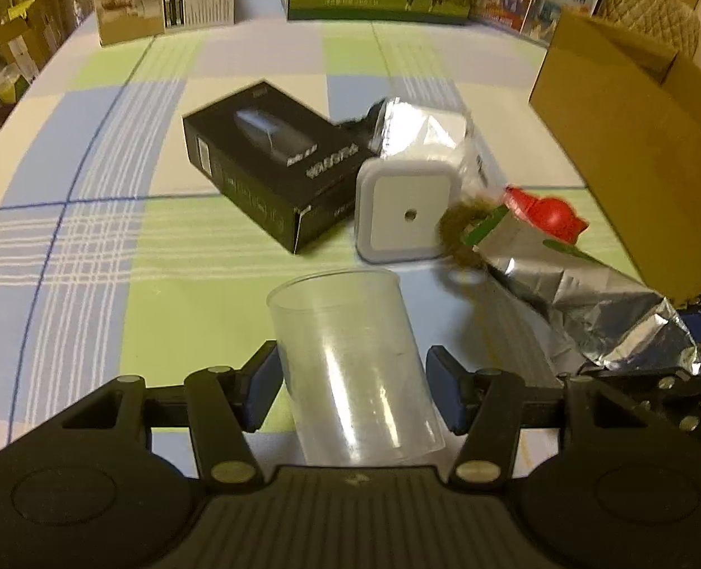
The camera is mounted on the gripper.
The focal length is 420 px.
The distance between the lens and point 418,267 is 10.9 in.
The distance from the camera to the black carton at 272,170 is 9.9 in.
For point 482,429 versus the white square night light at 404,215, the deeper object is the white square night light at 404,215.
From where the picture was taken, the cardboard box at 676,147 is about 8.8 in away.
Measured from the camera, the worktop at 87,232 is 10.3 in away.
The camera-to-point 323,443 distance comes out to 5.0 in.
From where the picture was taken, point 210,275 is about 10.1 in away.
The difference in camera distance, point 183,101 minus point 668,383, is 9.1 in.
